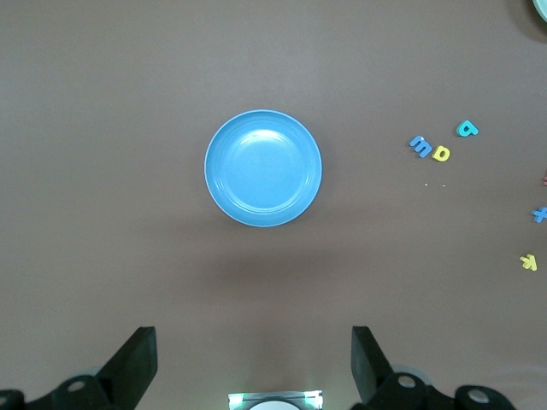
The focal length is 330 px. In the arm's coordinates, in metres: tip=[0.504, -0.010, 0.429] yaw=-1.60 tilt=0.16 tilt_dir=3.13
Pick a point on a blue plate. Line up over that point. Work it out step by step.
Blue plate: pixel (262, 157)
Going straight down, the gripper lands at: (269, 184)
Offset right in the picture ≈ -0.010 m
Offset up in the picture ≈ 0.047 m
Picture right, in the arm's axes = (cos(yaw), sin(yaw)) = (cos(-1.60), sin(-1.60)) = (-0.029, -1.000)
Picture up, in the arm's axes = (-sin(yaw), cos(yaw)) = (1.000, -0.029)
Move = offset right × picture right + offset up × picture up = -0.010 × (-0.029, -1.000) + 0.047 × (1.000, -0.029) = (0.047, 0.009) m
Target = tip + move = (0.504, -0.010) + (0.047, 0.009) = (0.551, -0.001) m
Length of the move = √(0.047² + 0.009²) = 0.048 m
Lined up to begin with (within 0.02 m)? 0.048 ≥ 0.02, so no
